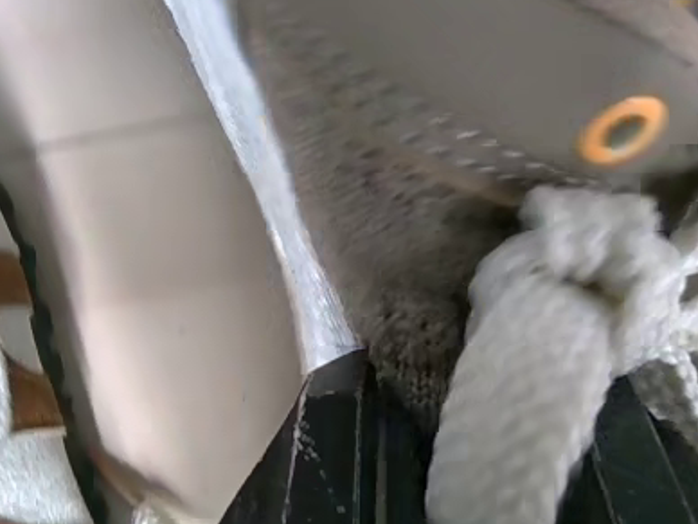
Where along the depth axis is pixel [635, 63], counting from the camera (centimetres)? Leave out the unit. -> 6.4
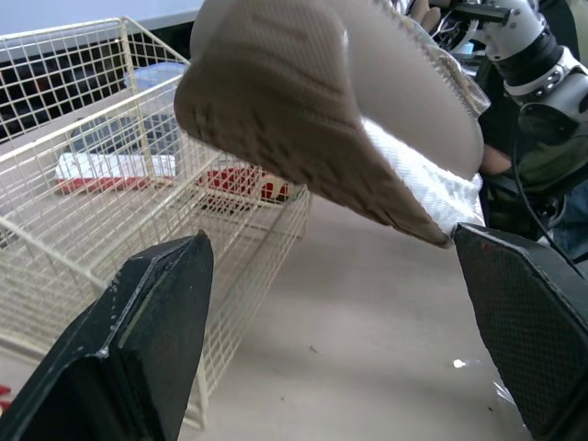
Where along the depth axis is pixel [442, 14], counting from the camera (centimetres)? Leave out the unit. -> 30.9
